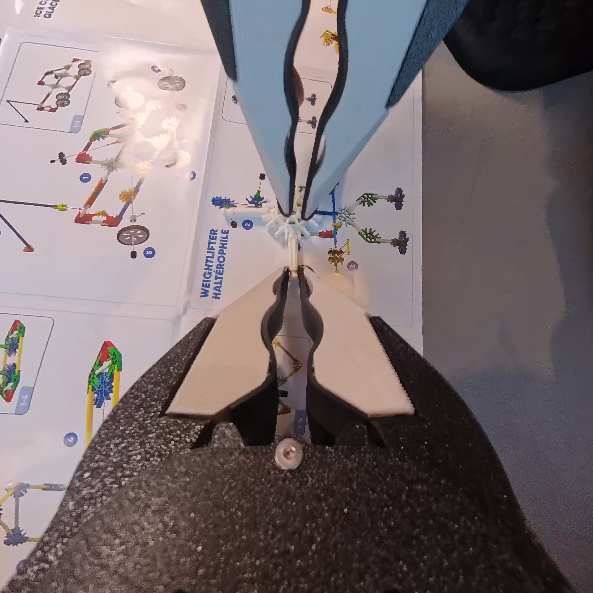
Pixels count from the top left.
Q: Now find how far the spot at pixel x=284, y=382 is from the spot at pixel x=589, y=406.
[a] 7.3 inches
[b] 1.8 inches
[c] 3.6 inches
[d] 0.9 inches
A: a
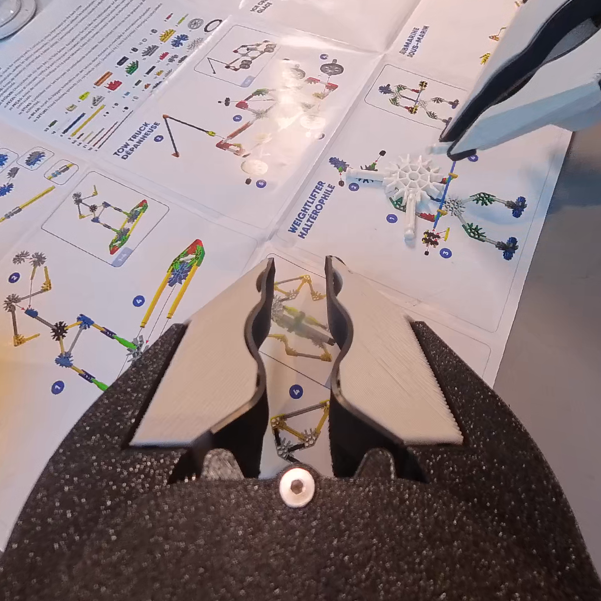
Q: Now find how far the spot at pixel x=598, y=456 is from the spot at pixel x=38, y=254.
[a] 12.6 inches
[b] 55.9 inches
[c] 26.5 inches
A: a
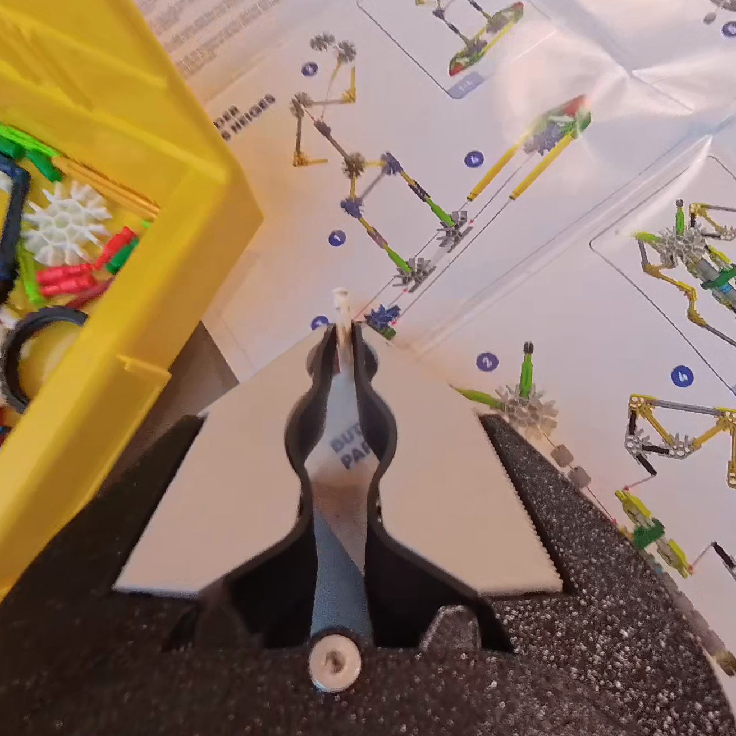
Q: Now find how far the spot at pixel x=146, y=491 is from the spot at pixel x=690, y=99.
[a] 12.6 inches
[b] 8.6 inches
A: b
